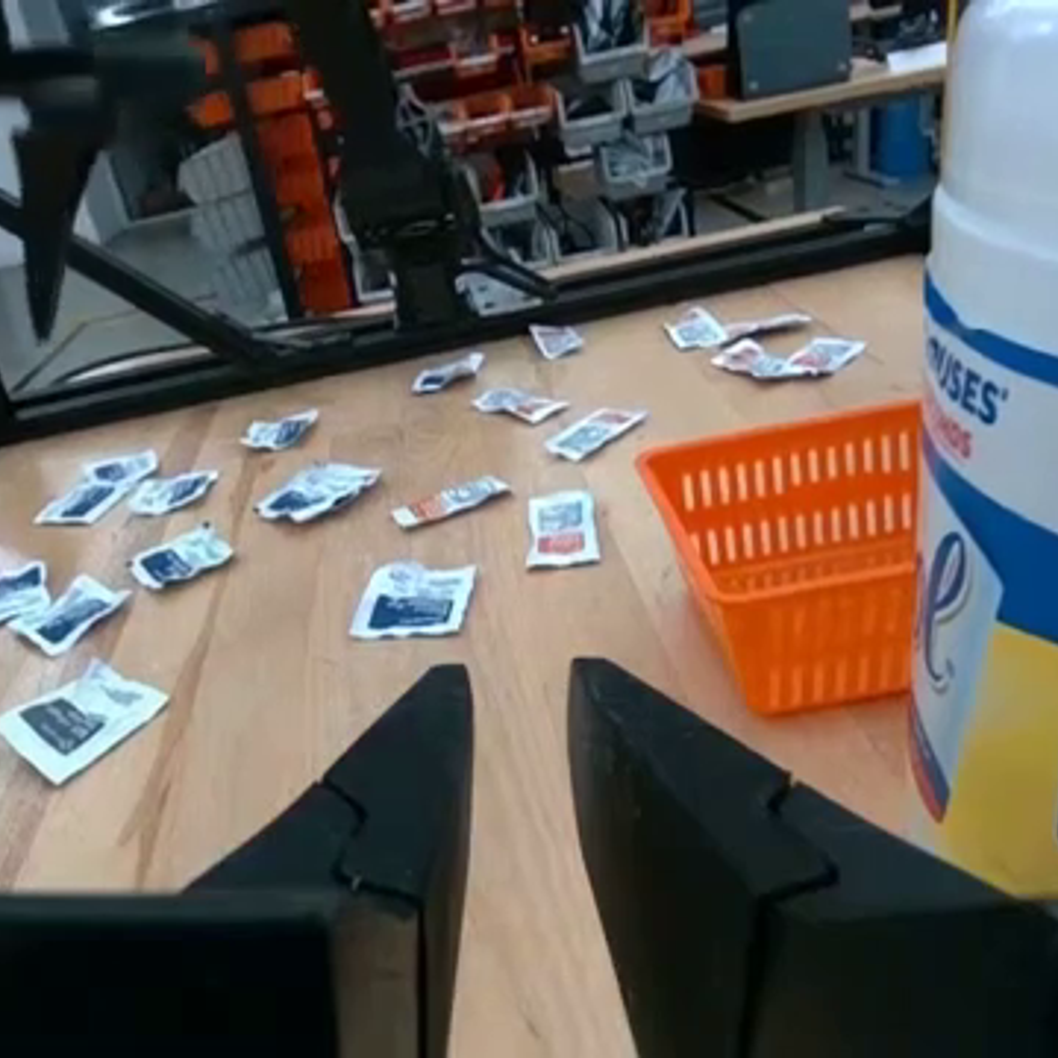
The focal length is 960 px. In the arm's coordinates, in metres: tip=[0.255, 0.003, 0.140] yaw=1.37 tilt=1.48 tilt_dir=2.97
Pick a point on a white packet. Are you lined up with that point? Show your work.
White packet: at (412, 603)
Going straight down, the gripper lands: below the image
Error right in the image ~ -0.045 m
Error up in the image ~ 0.270 m
Image right, in the arm's axes = (cos(yaw), sin(yaw)) = (cos(1.37), sin(1.37)) = (0.199, 0.980)
Image up, in the arm's axes = (-sin(yaw), cos(yaw)) = (-0.980, 0.199)
Move = error right * image right + error up * image up = -0.045 * (0.199, 0.980) + 0.270 * (-0.980, 0.199) = (-0.274, 0.010) m
Goal = tip + move = (0.255, 0.003) + (-0.274, 0.010) = (-0.019, 0.013) m
Distance to move = sqrt((-0.274)**2 + 0.010**2) = 0.274 m
Lined up (within 0.02 m)? 0.274 >= 0.02, so no
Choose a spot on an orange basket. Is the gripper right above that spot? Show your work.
Orange basket: at (786, 501)
Going straight down, the gripper lands: below the image
Error right in the image ~ 0.111 m
Error up in the image ~ 0.251 m
Image right, in the arm's axes = (cos(yaw), sin(yaw)) = (cos(1.37), sin(1.37)) = (0.199, 0.980)
Image up, in the arm's axes = (-sin(yaw), cos(yaw)) = (-0.980, 0.199)
Move = error right * image right + error up * image up = 0.111 * (0.199, 0.980) + 0.251 * (-0.980, 0.199) = (-0.224, 0.159) m
Goal = tip + move = (0.255, 0.003) + (-0.224, 0.159) = (0.031, 0.162) m
Distance to move = sqrt((-0.224)**2 + 0.159**2) = 0.275 m
Lined up (within 0.02 m)? 0.275 >= 0.02, so no
